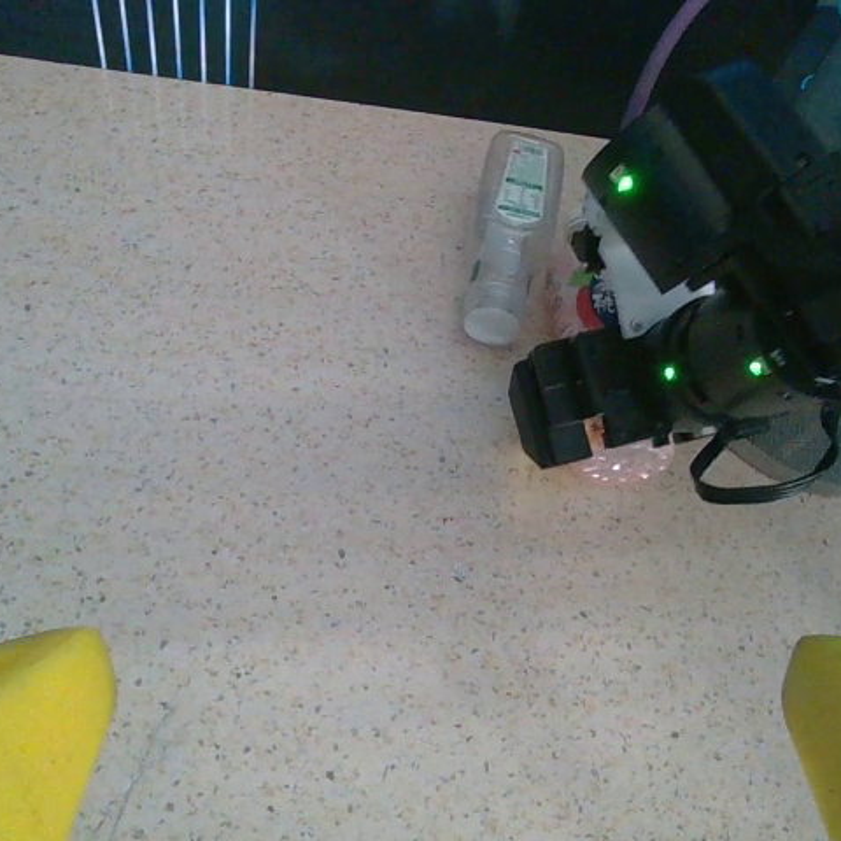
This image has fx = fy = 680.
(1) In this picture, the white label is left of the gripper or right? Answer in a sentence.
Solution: With the gripper as reference, the white label sits to the right.
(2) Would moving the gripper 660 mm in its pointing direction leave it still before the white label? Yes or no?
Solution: no
